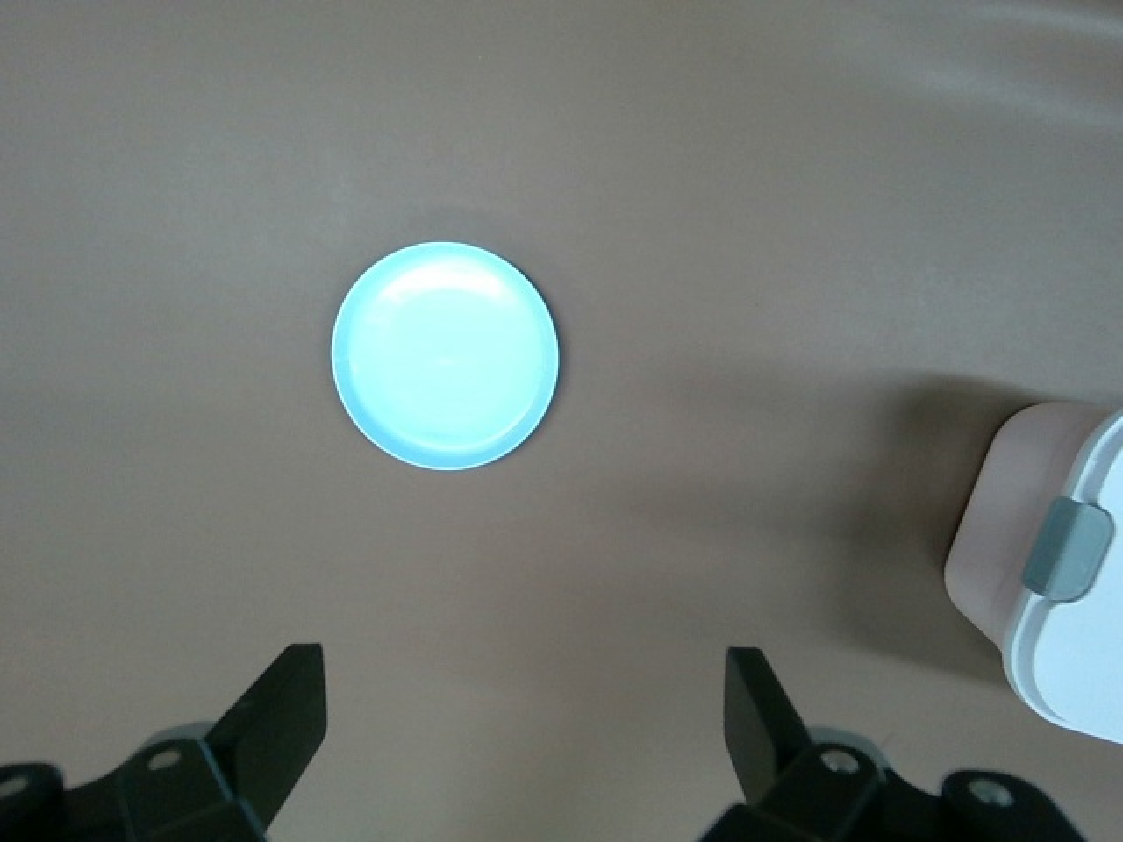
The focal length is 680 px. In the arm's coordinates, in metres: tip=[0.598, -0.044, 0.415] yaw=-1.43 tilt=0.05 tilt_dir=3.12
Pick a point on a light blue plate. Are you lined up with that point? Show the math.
Light blue plate: at (446, 337)
Spot straight below the gripper: (559, 435)
Error right in the picture ~ -0.092 m
Error up in the picture ~ 0.084 m
Picture right, in the arm's axes = (cos(yaw), sin(yaw)) = (cos(-1.43), sin(-1.43)) = (0.140, -0.990)
Picture up, in the arm's axes = (-sin(yaw), cos(yaw)) = (0.990, 0.140)
Move = error right * picture right + error up * picture up = -0.092 * (0.140, -0.990) + 0.084 * (0.990, 0.140) = (0.070, 0.103) m
Target = tip + move = (0.598, -0.044) + (0.070, 0.103) = (0.668, 0.059) m
Distance to move = sqrt(0.070**2 + 0.103**2) = 0.125 m
Lined up (within 0.02 m)? 0.125 >= 0.02, so no
